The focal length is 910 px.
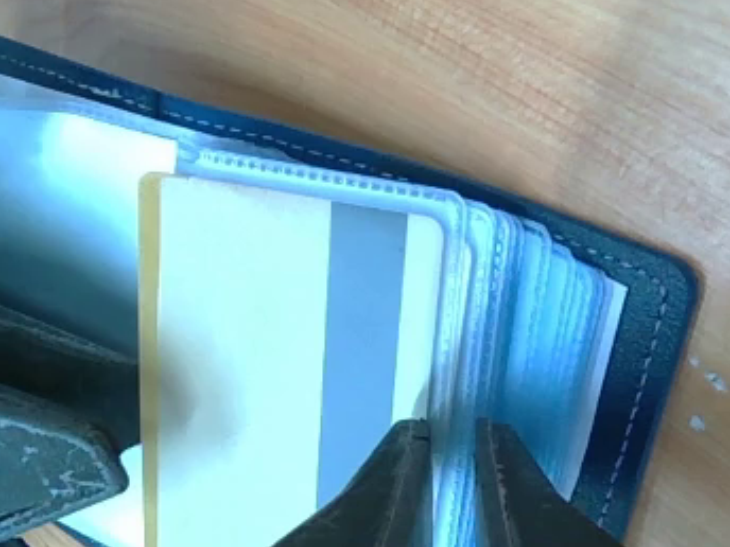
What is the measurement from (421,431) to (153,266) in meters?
0.057

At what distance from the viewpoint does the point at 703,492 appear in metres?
0.130

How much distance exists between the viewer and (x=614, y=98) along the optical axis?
0.128 metres

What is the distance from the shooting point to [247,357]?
16.0cm

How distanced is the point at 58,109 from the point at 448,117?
7.2 centimetres

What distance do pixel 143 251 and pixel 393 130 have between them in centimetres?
4.8

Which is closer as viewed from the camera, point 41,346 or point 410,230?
point 410,230

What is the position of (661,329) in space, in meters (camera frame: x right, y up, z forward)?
(0.043, -0.008, 0.127)

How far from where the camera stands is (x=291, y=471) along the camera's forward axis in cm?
16.3

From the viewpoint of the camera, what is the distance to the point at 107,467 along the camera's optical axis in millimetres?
153

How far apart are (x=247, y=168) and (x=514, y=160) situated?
0.044 m

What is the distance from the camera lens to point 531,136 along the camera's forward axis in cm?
13.9

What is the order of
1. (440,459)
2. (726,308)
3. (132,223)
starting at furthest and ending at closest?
(132,223) → (440,459) → (726,308)

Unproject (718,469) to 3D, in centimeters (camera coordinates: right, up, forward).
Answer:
(5.2, -2.9, 12.8)

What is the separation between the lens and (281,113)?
0.178 m

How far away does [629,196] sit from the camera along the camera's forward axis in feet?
0.424

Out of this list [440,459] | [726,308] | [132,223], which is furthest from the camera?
[132,223]

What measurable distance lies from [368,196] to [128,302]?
59mm

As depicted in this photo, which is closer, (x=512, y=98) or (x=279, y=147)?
(x=512, y=98)

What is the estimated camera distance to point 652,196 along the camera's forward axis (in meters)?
0.127

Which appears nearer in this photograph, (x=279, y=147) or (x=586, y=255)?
(x=586, y=255)

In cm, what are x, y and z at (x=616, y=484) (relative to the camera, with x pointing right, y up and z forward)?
(3.9, -3.3, 13.7)
